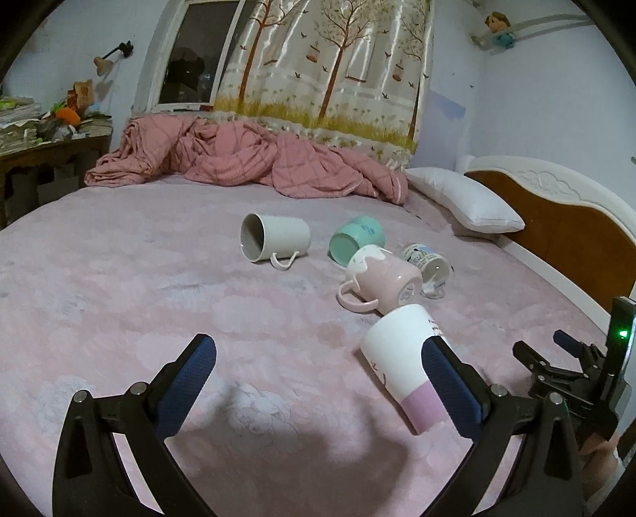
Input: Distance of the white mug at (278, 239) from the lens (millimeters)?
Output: Estimated at 395 mm.
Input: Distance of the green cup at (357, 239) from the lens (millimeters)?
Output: Estimated at 436 mm.
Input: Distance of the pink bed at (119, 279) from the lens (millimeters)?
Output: Estimated at 260 mm.
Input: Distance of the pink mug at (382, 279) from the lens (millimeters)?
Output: Estimated at 315 mm.
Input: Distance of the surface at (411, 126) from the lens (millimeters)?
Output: Estimated at 1169 mm.
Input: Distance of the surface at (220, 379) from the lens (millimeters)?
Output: Estimated at 183 mm.
